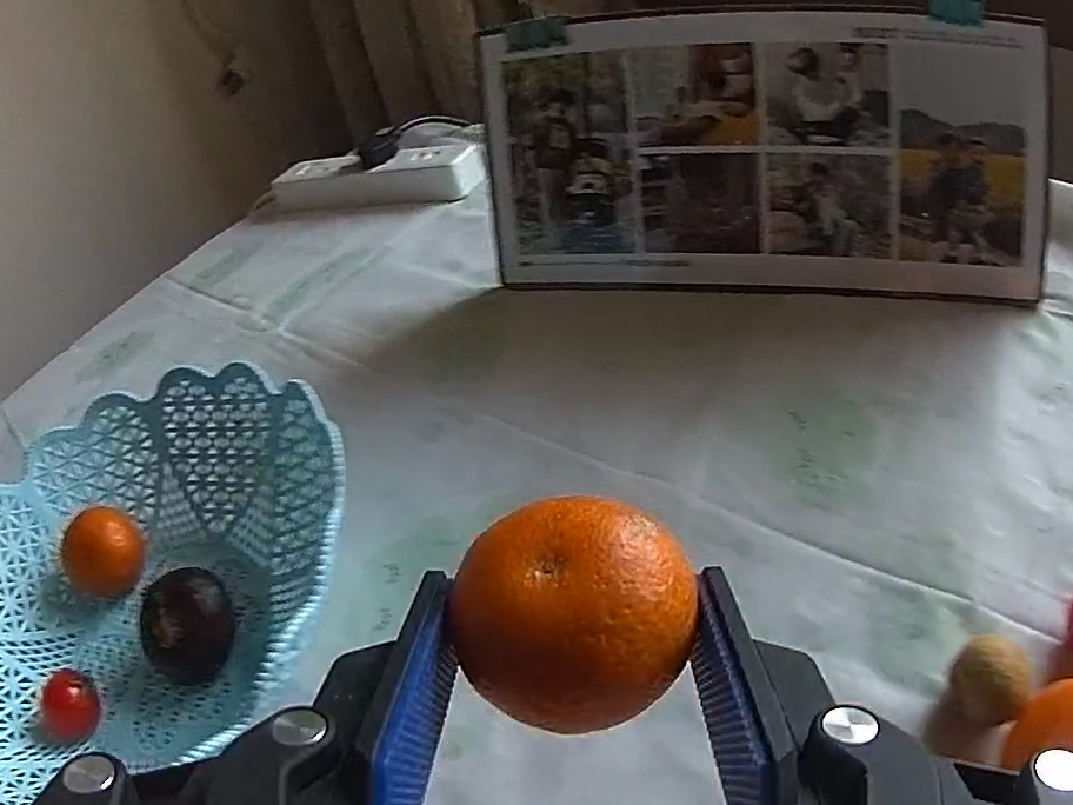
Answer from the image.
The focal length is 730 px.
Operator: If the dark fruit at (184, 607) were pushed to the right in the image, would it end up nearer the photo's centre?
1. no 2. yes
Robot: 2.
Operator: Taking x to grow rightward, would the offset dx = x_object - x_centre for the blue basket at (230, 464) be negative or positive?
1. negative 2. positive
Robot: 1.
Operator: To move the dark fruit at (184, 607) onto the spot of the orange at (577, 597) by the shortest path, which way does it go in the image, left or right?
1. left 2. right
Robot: 2.
